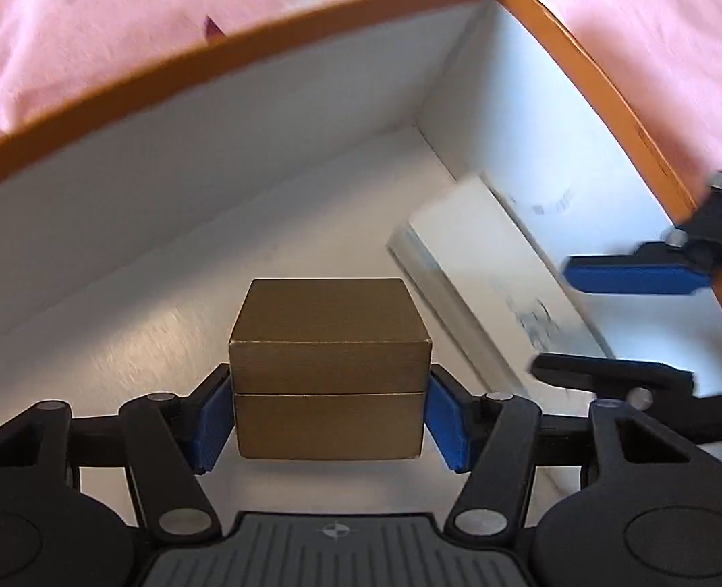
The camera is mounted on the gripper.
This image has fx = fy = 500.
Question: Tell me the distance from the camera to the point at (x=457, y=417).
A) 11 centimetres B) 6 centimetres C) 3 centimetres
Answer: A

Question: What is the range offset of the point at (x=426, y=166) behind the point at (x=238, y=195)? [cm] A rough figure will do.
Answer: 4 centimetres.

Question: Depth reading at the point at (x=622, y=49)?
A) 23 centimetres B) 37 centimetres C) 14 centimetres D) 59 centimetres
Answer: A

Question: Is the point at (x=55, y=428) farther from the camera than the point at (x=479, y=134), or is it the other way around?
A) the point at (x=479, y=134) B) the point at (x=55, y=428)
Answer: A

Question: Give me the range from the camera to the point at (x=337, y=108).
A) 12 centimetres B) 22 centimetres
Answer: B

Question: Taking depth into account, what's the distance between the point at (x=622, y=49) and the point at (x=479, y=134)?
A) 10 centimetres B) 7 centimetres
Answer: A

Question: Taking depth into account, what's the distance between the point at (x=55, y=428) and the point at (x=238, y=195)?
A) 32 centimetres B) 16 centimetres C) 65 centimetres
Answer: B

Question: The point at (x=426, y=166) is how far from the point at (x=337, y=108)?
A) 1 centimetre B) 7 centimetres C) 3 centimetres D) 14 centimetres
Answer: B

